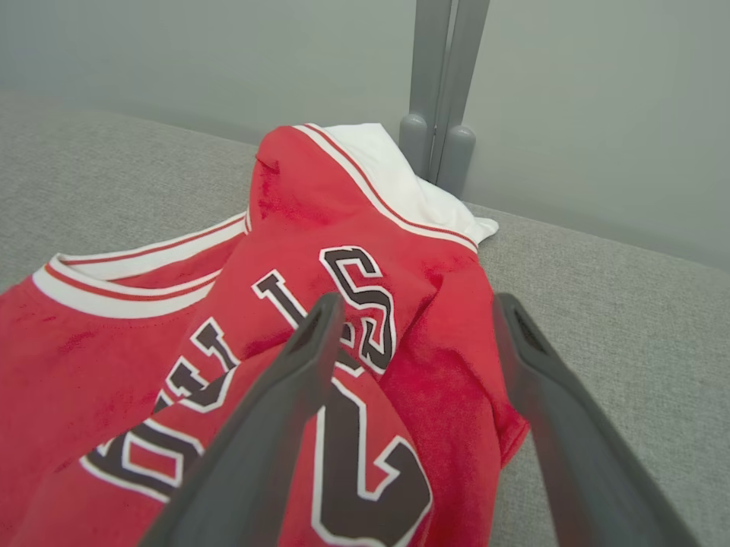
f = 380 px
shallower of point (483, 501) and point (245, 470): point (245, 470)
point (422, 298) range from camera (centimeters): 18.2
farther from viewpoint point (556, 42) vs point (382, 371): point (556, 42)
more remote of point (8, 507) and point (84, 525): point (8, 507)
